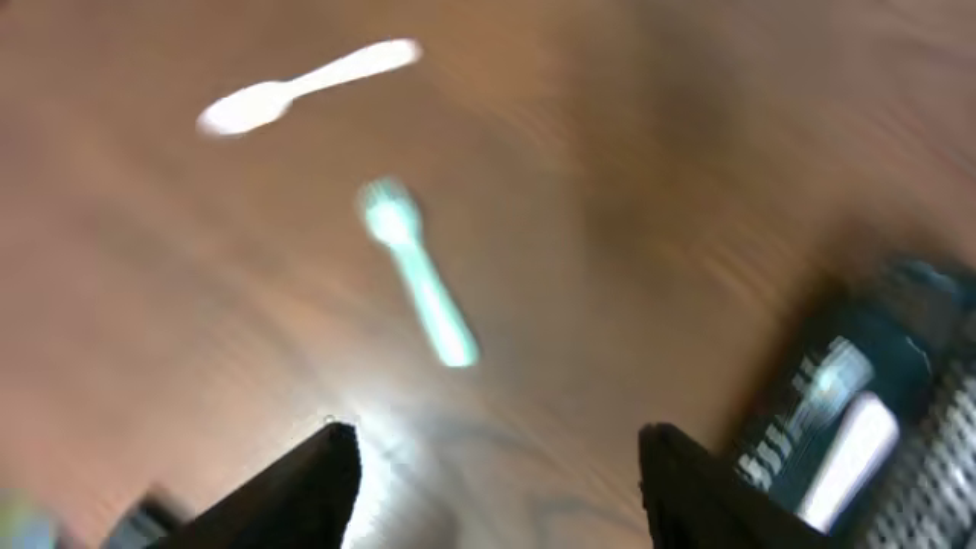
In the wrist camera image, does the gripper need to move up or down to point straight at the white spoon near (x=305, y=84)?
up
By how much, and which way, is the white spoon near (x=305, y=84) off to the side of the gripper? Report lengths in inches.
left 5.9 inches
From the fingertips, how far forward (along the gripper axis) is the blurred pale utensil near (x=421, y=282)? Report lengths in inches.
10.7 inches
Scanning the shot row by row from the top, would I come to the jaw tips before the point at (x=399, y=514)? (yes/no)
yes
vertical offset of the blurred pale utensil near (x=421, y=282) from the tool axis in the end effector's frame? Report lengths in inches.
down 4.0 inches
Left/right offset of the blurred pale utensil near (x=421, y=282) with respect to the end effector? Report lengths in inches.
left 2.1 inches
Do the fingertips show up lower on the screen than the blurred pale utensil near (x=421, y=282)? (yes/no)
yes
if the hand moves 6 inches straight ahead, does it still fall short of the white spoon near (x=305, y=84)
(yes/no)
yes
